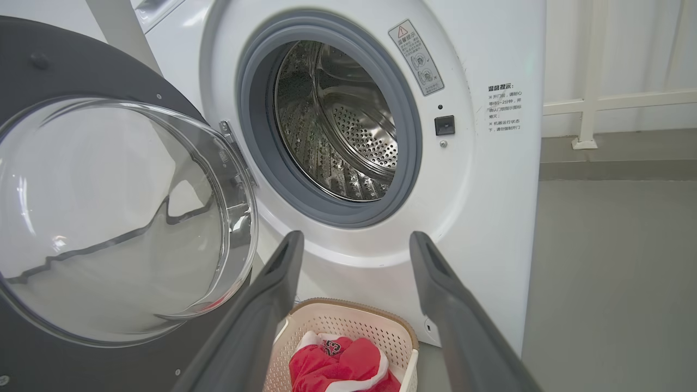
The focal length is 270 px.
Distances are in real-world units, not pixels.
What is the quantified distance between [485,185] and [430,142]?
0.08 m

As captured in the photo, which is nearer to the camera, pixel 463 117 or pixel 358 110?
pixel 463 117

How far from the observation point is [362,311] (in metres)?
0.51

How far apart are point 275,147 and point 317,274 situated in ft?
0.93

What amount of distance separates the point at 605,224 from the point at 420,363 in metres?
0.66

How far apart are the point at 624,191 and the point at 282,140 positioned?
1.05 m

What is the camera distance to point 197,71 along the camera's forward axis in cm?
42.1

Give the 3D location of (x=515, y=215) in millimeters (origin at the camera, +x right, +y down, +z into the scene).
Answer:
(192, 21, 302)

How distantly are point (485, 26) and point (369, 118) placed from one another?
1.486 ft

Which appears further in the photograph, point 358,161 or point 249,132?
point 358,161

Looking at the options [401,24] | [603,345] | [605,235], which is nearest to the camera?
[401,24]

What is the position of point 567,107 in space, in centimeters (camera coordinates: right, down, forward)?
(71.4, -29.3, 84.3)

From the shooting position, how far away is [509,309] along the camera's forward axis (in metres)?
0.37

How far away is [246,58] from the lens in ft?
1.27

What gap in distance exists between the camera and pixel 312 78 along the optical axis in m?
0.65

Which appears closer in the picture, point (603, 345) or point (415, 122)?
point (415, 122)

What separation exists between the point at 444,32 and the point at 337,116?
467 millimetres

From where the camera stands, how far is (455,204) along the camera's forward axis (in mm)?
347

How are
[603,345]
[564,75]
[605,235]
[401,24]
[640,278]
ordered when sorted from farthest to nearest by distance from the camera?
[564,75]
[605,235]
[640,278]
[603,345]
[401,24]

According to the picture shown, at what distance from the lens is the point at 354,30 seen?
29.9 cm

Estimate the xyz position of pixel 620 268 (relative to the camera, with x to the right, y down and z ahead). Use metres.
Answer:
(0.619, 0.161, 0.578)

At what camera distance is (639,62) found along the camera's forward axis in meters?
0.74

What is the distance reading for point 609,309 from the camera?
50.6 cm
